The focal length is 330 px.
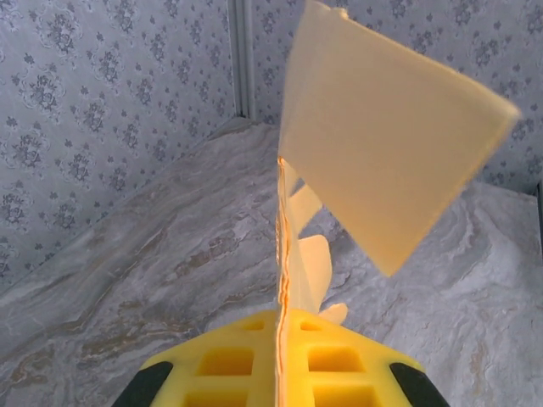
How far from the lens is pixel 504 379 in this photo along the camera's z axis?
1.311 feet

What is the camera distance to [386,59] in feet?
0.20

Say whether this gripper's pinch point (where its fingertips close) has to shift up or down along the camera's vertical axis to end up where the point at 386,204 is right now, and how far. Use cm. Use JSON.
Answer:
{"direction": "up", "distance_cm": 3.5}

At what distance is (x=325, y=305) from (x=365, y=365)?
0.43 m

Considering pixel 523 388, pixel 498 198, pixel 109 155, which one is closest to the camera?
pixel 523 388

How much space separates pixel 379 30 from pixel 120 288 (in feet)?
2.24

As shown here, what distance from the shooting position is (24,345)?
428 mm

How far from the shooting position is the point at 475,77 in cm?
64.5

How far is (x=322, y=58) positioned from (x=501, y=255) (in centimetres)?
60.4

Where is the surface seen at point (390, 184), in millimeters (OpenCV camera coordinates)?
(23, -4, 66)

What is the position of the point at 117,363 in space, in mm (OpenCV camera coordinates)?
(-198, 199, 412)

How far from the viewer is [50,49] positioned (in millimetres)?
462

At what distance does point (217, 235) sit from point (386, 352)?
1.723 feet

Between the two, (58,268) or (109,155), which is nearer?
(58,268)

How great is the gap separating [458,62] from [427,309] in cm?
48.3

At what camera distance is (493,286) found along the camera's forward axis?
49.9 cm

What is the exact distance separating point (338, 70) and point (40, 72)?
0.54m

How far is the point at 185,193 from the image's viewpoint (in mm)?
660

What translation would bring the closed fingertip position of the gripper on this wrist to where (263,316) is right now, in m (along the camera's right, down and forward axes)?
(-0.004, -0.006, -0.008)

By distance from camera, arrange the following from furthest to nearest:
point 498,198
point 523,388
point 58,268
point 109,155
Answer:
point 498,198
point 109,155
point 58,268
point 523,388

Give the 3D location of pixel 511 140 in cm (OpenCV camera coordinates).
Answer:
(48.7, -13.2, 68.1)

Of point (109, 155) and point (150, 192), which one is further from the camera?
point (150, 192)

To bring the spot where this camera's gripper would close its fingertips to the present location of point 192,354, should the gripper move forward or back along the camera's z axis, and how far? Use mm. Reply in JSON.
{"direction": "back", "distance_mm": 27}

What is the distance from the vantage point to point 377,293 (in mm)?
490

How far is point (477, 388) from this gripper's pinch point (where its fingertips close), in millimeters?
425

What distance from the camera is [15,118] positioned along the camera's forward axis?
44.8 cm

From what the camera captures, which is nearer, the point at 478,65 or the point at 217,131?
the point at 478,65
